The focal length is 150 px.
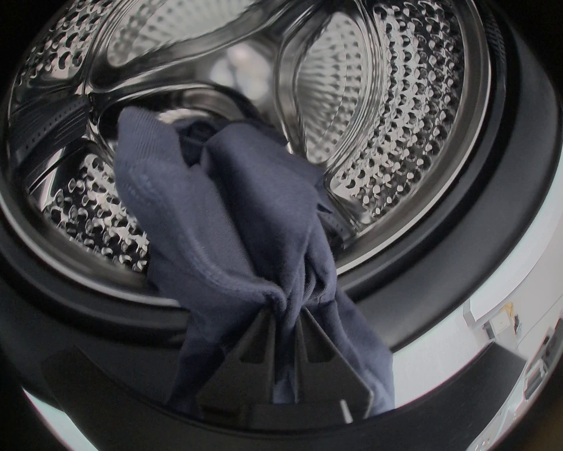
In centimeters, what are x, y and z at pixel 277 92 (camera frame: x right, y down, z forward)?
(-0.5, -18.3, 17.0)

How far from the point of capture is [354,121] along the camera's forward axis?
9.95 inches

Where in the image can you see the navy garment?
[234, 228]

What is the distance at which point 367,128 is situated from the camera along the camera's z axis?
240 millimetres

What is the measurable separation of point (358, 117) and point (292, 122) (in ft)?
0.49

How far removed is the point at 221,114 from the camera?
0.565 ft

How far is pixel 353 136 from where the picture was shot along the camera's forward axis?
0.27m

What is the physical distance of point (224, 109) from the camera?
16.9cm

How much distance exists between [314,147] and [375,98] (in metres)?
0.16

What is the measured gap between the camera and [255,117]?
190 millimetres

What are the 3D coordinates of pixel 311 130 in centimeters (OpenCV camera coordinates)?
(5.5, -16.9, 24.4)

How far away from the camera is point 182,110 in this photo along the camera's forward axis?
0.498 feet

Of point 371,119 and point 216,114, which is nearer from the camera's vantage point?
point 216,114

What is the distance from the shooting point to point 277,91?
16.8cm

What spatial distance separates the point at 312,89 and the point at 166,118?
221mm

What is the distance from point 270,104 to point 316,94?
0.09 metres
